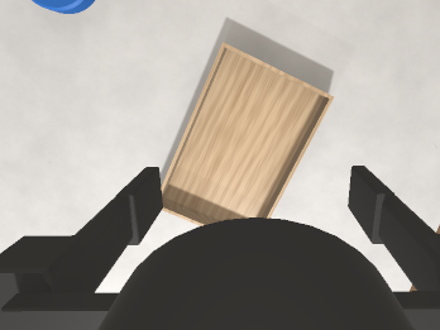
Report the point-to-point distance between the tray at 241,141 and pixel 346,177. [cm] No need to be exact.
About 15 cm

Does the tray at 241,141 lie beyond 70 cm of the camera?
No

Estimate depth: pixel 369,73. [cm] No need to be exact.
About 32 cm

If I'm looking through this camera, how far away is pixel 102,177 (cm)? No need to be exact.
About 41 cm

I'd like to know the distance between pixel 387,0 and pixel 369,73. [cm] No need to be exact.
About 9 cm

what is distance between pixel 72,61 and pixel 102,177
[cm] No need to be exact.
About 15 cm

